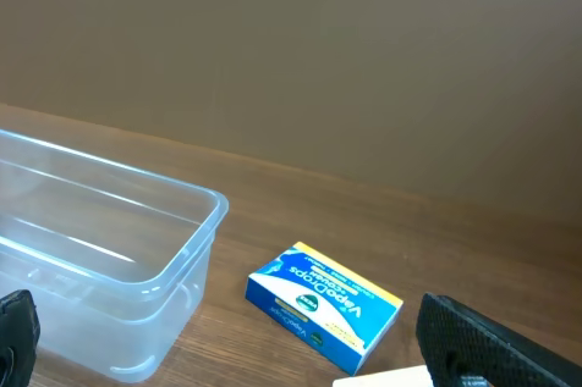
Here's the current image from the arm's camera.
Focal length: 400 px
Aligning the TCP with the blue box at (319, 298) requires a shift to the right.
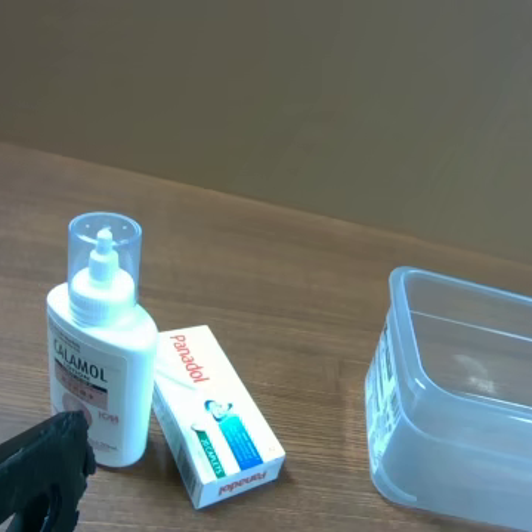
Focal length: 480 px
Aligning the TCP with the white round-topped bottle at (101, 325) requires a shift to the left.
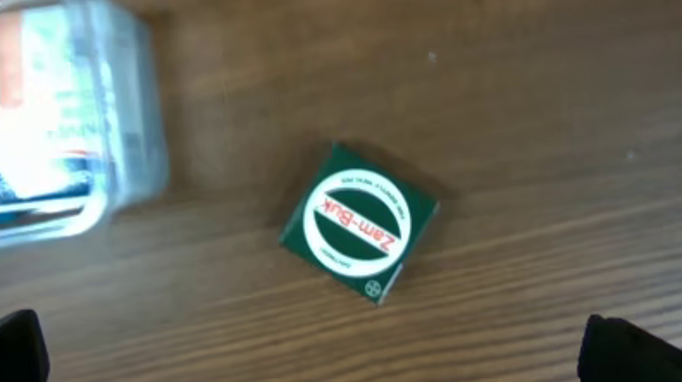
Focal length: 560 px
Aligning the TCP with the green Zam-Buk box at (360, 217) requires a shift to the right.
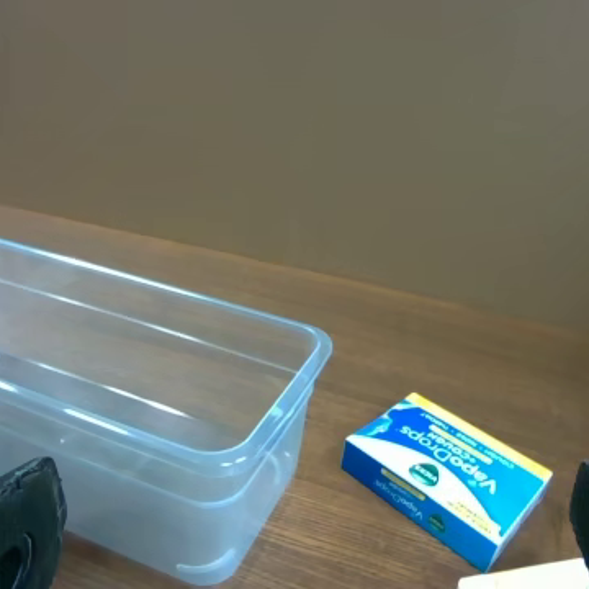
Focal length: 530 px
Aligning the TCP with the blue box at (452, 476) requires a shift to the right.
